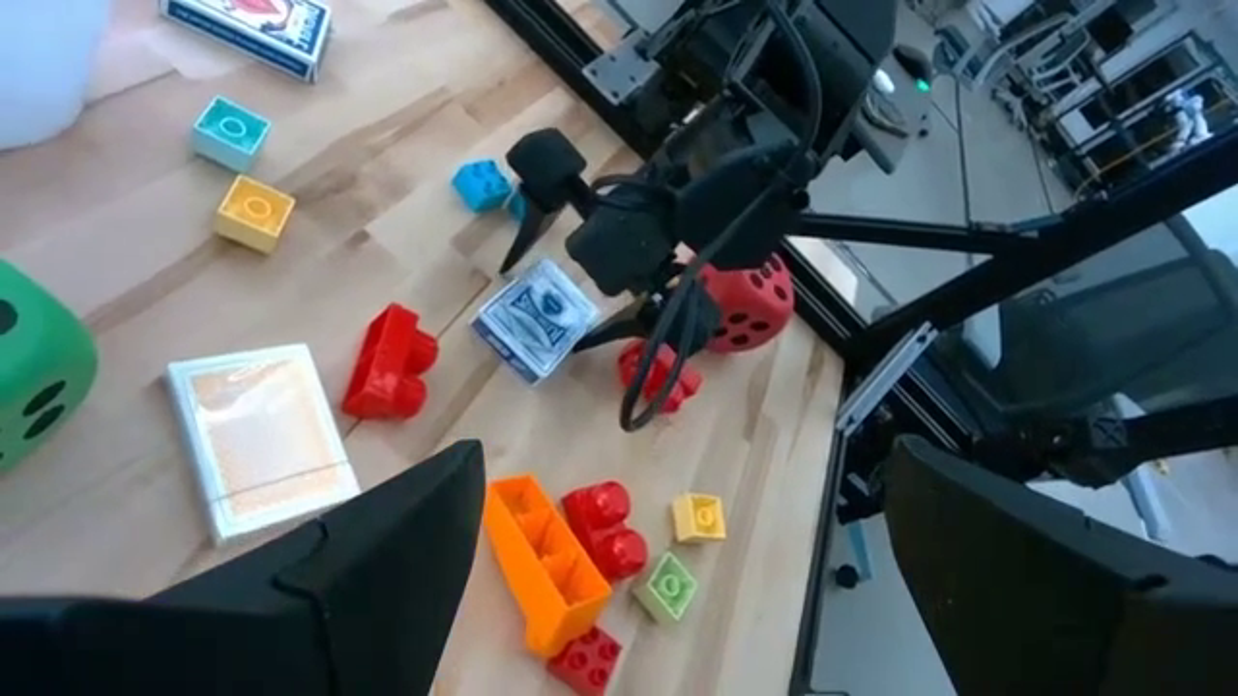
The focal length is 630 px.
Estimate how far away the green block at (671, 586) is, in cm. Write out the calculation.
True span ≈ 3.8 cm
Opposite edges: (648, 610), (687, 571)
Span in pixels = √((687 − 648)² + (610 − 571)²) = 55 px
Distance from the camera = focal length × true span / span in pixels = 630 × 3.8 / 55 = 43.5 cm
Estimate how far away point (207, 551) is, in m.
0.29
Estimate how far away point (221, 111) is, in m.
0.38
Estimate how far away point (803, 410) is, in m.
0.64
